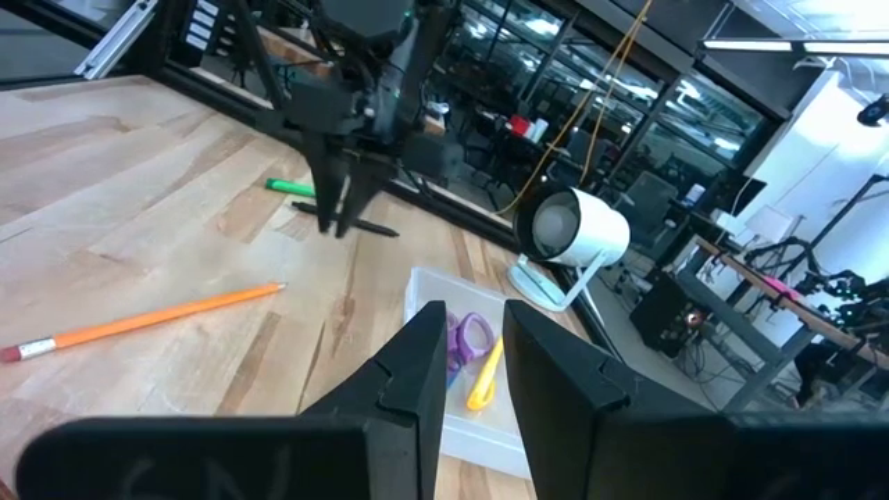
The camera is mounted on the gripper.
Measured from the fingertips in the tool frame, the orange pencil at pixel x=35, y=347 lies 8.9 inches to the left, 3.0 inches down and 4.2 inches forward.
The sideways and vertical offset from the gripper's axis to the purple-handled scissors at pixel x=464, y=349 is 0.3 inches to the right and 7.1 inches down.
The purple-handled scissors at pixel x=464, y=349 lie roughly 12.8 inches from the fingertips.
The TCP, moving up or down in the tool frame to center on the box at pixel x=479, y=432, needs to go 6.6 inches down.
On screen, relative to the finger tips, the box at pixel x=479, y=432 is lower.
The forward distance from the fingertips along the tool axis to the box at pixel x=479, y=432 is 5.7 inches.
